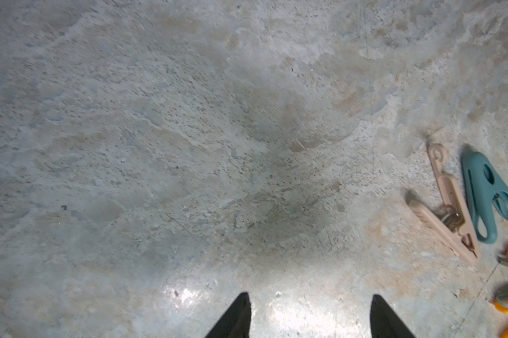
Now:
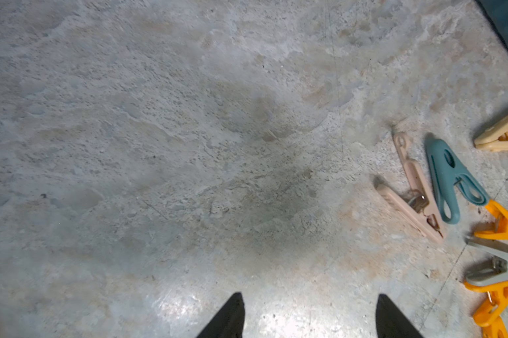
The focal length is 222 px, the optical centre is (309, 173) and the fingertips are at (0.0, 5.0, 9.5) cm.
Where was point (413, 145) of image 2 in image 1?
[449, 157]
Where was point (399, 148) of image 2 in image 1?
[434, 161]
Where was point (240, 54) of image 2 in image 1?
[267, 56]
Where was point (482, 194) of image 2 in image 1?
out of view
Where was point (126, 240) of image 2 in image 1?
[148, 254]
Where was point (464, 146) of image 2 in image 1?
[502, 158]
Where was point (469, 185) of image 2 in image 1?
[507, 202]
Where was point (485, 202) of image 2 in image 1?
out of view
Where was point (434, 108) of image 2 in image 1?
[472, 116]
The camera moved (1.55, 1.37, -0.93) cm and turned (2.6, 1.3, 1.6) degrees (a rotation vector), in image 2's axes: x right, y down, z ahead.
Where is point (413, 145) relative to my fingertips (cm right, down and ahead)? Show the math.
Same point in image 1: (449, 157)
Lens distortion: small
Corrected for the turn = (449, 157) rotated by (-2.6, -1.3, -1.6) degrees = (441, 163)
Parallax in x = 441 - 413 = 28 px
Pixels from centre = 441 - 309 = 132 px
Depth = (focal length * move right - pixels from centre * move ahead) / parallax = (222 * 1.55 - 132 * (-0.93)) / 28 = (344.1 - (-122.76)) / 28 = 466.86 / 28 = 16.7 cm
Right of the camera = (x - centre x) * depth / focal length = (413 - 309) * 16.7 / 222 = 7.8 cm
Down from the camera = (y - centre y) * depth / focal length = (145 - 173) * 16.7 / 222 = -2.1 cm
From the fingertips = (right, down, depth) - fingertips = (7.8, -2.1, 16.7) - (0.0, 5.0, 9.5) = (7.8, -7.1, 7.2) cm
Is that point where the fingertips would close? no
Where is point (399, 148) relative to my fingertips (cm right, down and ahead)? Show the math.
Same point in image 1: (434, 161)
Lens distortion: small
Corrected for the turn = (434, 161) rotated by (-2.6, -1.3, -1.6) degrees = (427, 168)
Parallax in x = 427 - 399 = 28 px
Pixels from centre = 427 - 309 = 118 px
Depth = (focal length * move right - pixels from centre * move ahead) / parallax = (222 * 1.55 - 118 * (-0.93)) / 28 = (344.1 - (-109.74)) / 28 = 453.84 / 28 = 16.2 cm
Right of the camera = (x - centre x) * depth / focal length = (399 - 309) * 16.2 / 222 = 6.6 cm
Down from the camera = (y - centre y) * depth / focal length = (148 - 173) * 16.2 / 222 = -1.8 cm
From the fingertips = (right, down, depth) - fingertips = (6.6, -1.8, 16.2) - (0.0, 5.0, 9.5) = (6.6, -6.8, 6.7) cm
Is that point where the fingertips would close? no
